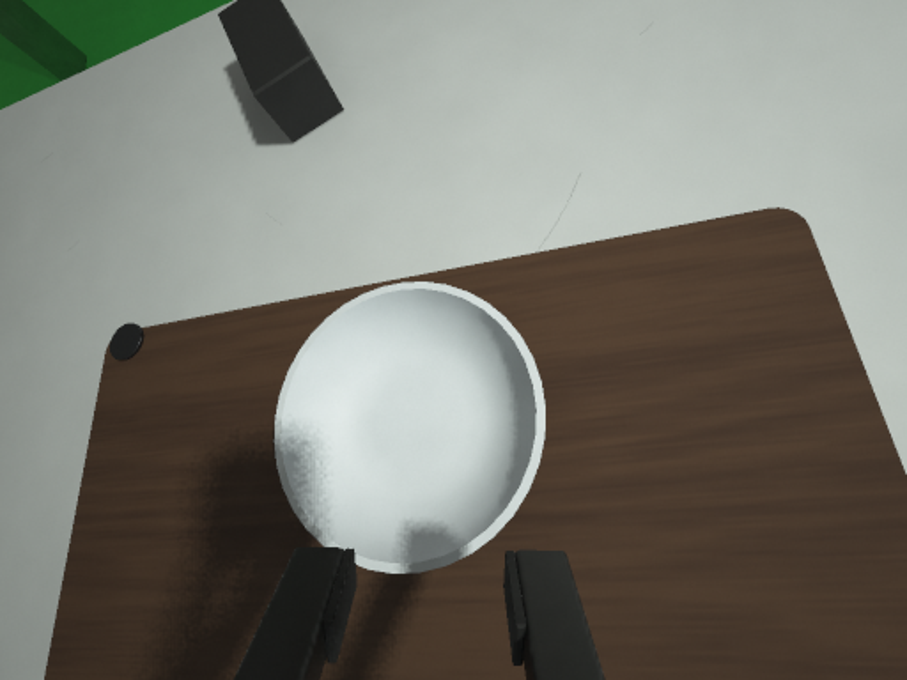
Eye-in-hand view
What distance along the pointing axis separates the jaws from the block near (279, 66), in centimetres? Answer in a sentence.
In the pointing direction, the distance still to close between the jaws and the block near (279, 66) is 17.7 centimetres.

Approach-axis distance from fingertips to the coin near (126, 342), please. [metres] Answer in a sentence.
Along the gripper's pointing direction, the coin near (126, 342) lies ahead of the fingertips by 0.147 metres.

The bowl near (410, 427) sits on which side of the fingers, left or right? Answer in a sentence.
The lateral correction needed for the bowl near (410, 427) is to the left.

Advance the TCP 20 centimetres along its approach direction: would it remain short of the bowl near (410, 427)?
No

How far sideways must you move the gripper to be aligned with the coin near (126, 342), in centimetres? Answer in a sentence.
Centering the tool tip on the coin near (126, 342) calls for a sideways translation of 17.2 centimetres left.

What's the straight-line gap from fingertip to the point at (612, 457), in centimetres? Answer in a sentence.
The point at (612, 457) is located 9.3 centimetres from the end effector's fingertips.

